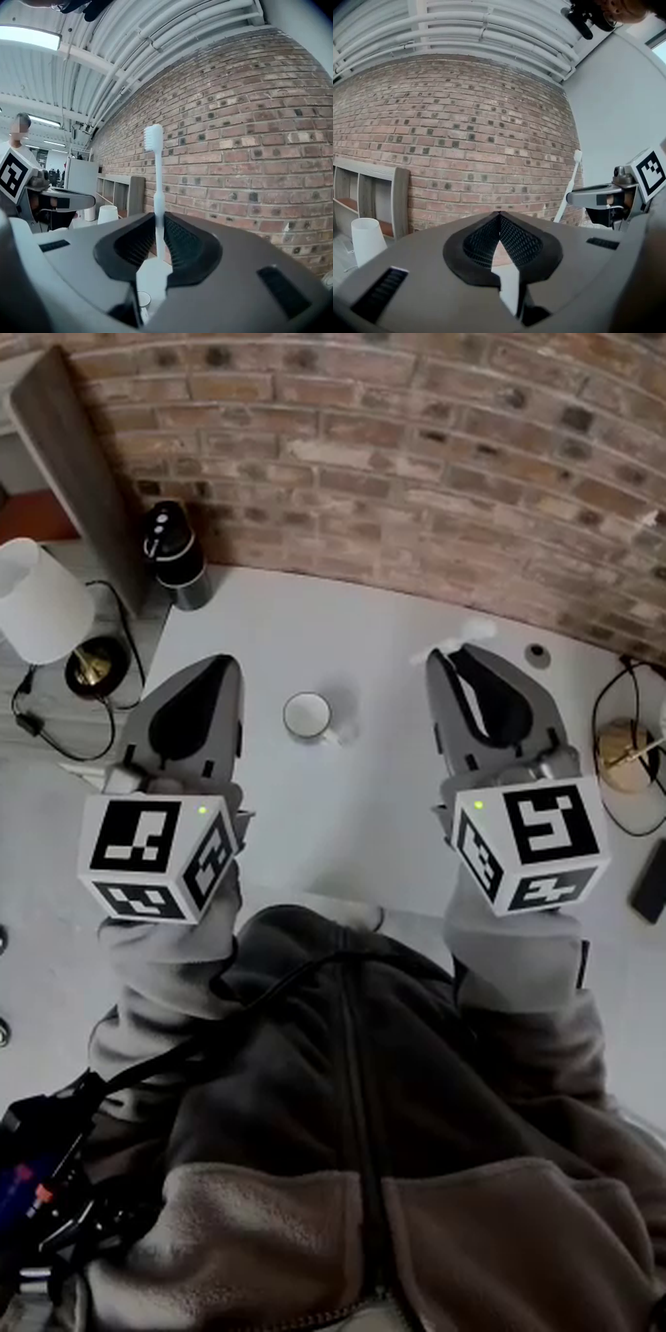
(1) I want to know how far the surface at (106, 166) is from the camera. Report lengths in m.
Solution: 1.40 m.
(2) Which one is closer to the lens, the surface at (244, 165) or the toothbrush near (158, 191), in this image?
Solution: The toothbrush near (158, 191).
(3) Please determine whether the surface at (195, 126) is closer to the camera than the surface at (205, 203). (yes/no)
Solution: No.
